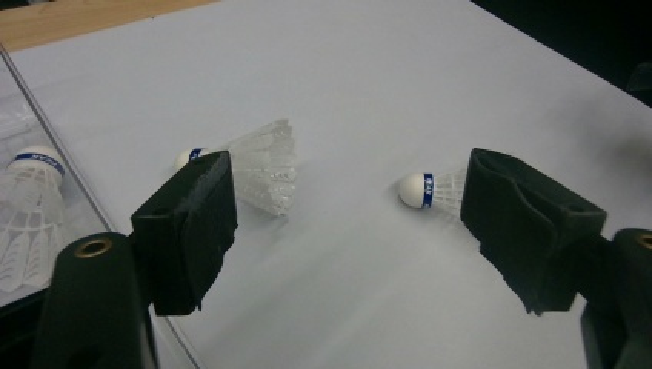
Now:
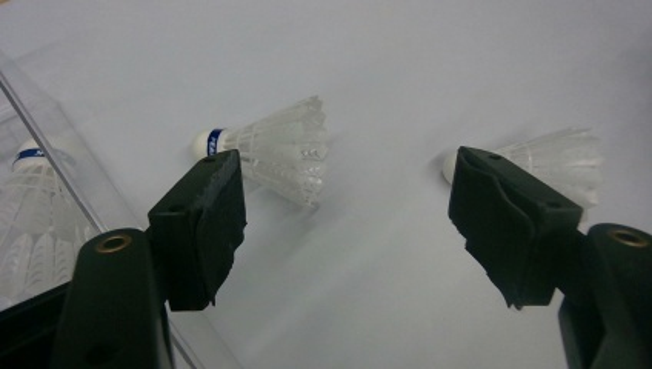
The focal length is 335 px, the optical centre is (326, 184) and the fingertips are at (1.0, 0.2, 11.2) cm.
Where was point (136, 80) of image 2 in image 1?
[128, 111]
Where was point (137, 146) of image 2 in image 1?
[123, 164]
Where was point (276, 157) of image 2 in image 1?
[250, 173]
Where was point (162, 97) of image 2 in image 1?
[149, 125]
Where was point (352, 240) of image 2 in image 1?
[320, 251]
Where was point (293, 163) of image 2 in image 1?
[266, 180]
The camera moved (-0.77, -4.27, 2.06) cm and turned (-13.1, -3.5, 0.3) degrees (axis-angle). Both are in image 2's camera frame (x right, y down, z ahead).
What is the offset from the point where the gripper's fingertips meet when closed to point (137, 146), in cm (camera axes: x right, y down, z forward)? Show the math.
Match in image 1: (123, 164)
Lens distortion: small
Corrected for the turn = (123, 164) rotated by (13.1, 3.5, -0.3) degrees = (142, 88)
Disparity in y = 88 - 146 = -58 px
Pixels from centre = 88 - 184 = -96 px
Depth = (focal length * move down - pixels from centre * move ahead) / disparity = (335 * (-4.27) - (-96) * 2.06) / (-58) = (-1430.45 - (-197.76)) / (-58) = -1232.69 / (-58) = 21.3 cm
Right of the camera = (x - centre x) * depth / focal length = (137 - 326) * 21.3 / 335 = -12.0 cm
Down from the camera = (y - centre y) * depth / focal length = (146 - 184) * 21.3 / 335 = -2.4 cm
From the fingertips = (right, down, depth) - fingertips = (-12.0, -2.4, 21.3) - (1.0, 0.2, 11.2) = (-13.0, -2.6, 10.1) cm
Between the fingers? no
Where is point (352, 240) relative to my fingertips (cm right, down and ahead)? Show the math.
Match in image 1: (320, 251)
Lens distortion: small
Corrected for the turn = (320, 251) rotated by (13.1, 3.5, -0.3) degrees = (341, 174)
Disparity in y = 174 - 240 = -66 px
Pixels from centre = 174 - 184 = -10 px
Depth = (focal length * move down - pixels from centre * move ahead) / disparity = (335 * (-4.27) - (-10) * 2.06) / (-66) = (-1430.45 - (-20.6)) / (-66) = -1409.85 / (-66) = 21.4 cm
Right of the camera = (x - centre x) * depth / focal length = (352 - 326) * 21.4 / 335 = 1.7 cm
Down from the camera = (y - centre y) * depth / focal length = (240 - 184) * 21.4 / 335 = 3.6 cm
From the fingertips = (right, down, depth) - fingertips = (1.7, 3.6, 21.4) - (1.0, 0.2, 11.2) = (0.7, 3.4, 10.2) cm
Between the fingers? no
